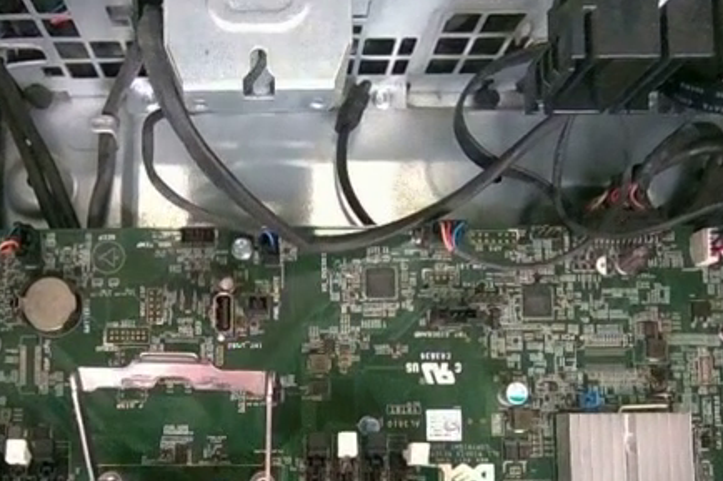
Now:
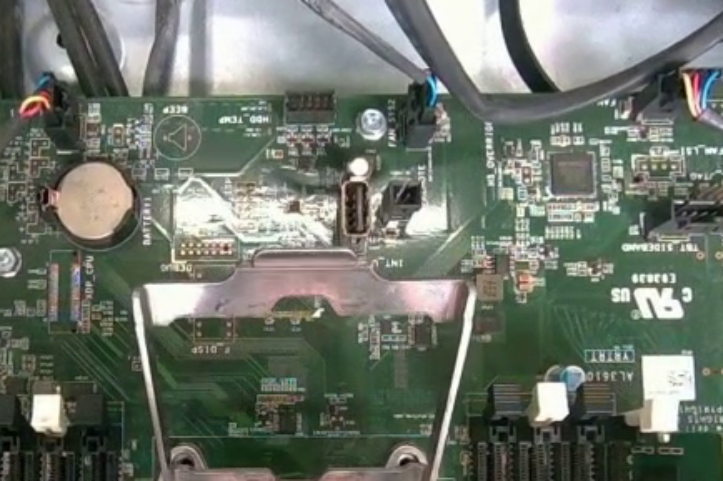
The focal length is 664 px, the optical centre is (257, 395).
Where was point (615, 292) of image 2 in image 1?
[408, 365]
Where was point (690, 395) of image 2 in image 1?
[458, 437]
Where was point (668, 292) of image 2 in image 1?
[445, 365]
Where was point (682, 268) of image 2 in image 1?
[455, 349]
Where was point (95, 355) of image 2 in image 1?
[51, 409]
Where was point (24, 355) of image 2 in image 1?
[2, 408]
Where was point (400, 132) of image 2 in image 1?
[261, 254]
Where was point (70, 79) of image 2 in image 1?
[36, 208]
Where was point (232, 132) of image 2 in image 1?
[146, 253]
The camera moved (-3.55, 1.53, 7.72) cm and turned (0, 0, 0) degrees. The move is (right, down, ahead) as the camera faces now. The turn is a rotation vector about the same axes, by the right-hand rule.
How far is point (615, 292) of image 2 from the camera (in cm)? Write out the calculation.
In image 1: (408, 365)
Lens distortion: small
With the camera's turn undone = (408, 365) rotated by (0, 0, 0) degrees = (408, 365)
Disparity in x = 408 − 615 = -207 px
Pixels from centre = 408 − 257 = 151 px
Depth = (focal length × move right − pixels from centre × move ahead) / disparity = (664 × (-3.55) − 151 × 7.72) / (-207) = (-2357.2 − 1165.72) / (-207) = -3522.92 / (-207) = 17.0 cm
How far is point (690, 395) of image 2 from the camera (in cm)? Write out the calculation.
In image 1: (458, 437)
Lens distortion: small
With the camera's turn undone = (458, 437) rotated by (0, 0, 0) degrees = (458, 437)
Disparity in x = 458 − 690 = -232 px
Pixels from centre = 458 − 257 = 201 px
Depth = (focal length × move right − pixels from centre × move ahead) / disparity = (664 × (-3.55) − 201 × 7.72) / (-232) = (-2357.2 − 1551.72) / (-232) = -3908.92 / (-232) = 16.8 cm
